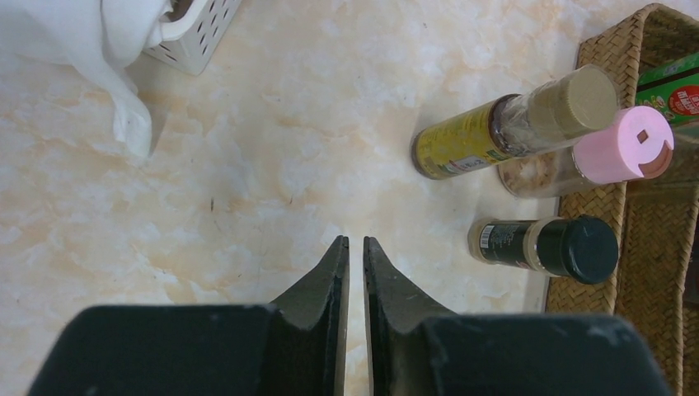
how far away is the surface at <266, 200> from the surface at <60, 191>
In centimeters, please. Reply in plain English.
The surface at <60, 191> and the surface at <266, 200> are 13.2cm apart.
between the surface at <569, 242> and the surface at <266, 200> which is further from camera
Reply in plain English.
In terms of distance to the camera, between the surface at <569, 242> and the surface at <266, 200> the larger belongs to the surface at <266, 200>.
If I drew a straight line from the surface at <185, 289> to the surface at <351, 277>, how long would it be? In centimeters, please. Reply in plain English.
A straight line from the surface at <185, 289> to the surface at <351, 277> would be 12.0cm long.
How far away does the surface at <351, 277> sit from the point where this was shot? In centimeters, please. Reply in plain English.
The image puts the surface at <351, 277> at a depth of 27.9cm.
Need depth of the surface at <171, 60> from the camera. In centimeters, please. Reply in plain English.
The camera depth at the surface at <171, 60> is 23.4cm.
How far does the camera sit from the surface at <158, 158>? In centimeters, please. Reply in plain English.
The z-distance from the camera to the surface at <158, 158> is 24.6cm.
camera to the surface at <60, 191> distance pls
In centimeters, please. Reply in plain English.
Seen from the camera, the surface at <60, 191> lies at a depth of 23.0cm.
